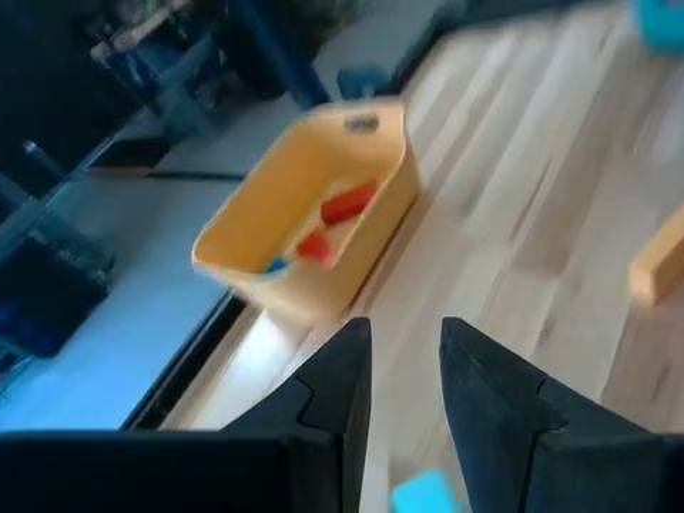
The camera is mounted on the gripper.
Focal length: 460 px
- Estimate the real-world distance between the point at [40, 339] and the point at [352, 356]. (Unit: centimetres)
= 280.3
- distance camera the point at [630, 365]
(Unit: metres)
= 0.243
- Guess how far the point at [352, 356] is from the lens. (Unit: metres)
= 0.082
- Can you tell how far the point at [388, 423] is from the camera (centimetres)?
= 29.7
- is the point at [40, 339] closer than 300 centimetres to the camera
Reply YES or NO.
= YES
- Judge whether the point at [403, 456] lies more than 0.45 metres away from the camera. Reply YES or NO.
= NO
